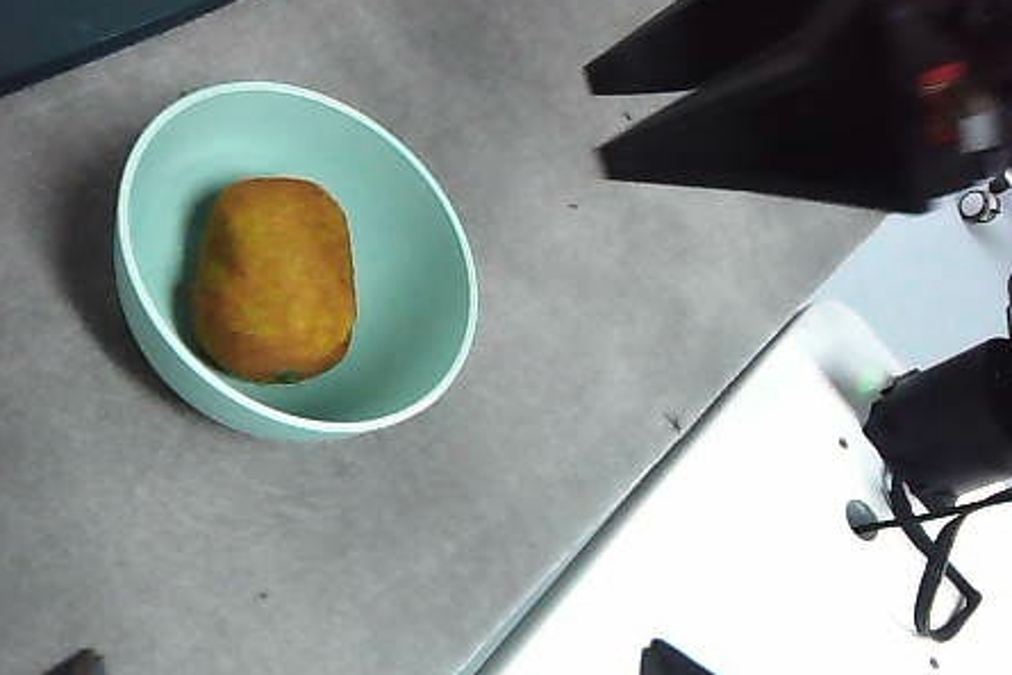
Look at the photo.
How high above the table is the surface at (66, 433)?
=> 0 mm
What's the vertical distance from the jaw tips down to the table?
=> 197 mm
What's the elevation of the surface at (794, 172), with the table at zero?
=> 160 mm
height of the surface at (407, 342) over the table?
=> 30 mm
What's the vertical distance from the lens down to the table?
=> 309 mm
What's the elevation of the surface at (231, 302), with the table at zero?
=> 33 mm
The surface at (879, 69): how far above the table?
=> 191 mm
